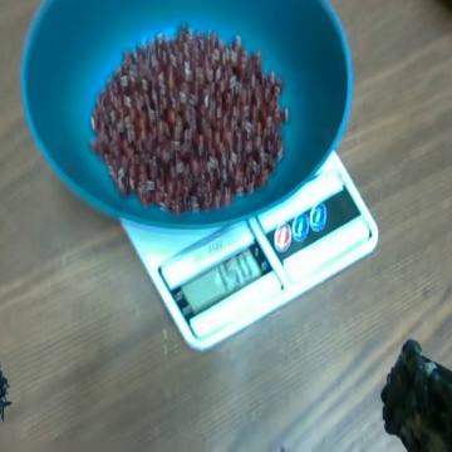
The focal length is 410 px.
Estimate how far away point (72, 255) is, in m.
0.288
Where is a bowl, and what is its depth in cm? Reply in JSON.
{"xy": [69, 75], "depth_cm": 24.1}
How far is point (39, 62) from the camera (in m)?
0.213
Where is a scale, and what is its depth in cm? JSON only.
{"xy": [339, 239], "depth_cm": 28.1}
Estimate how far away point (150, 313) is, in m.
0.282
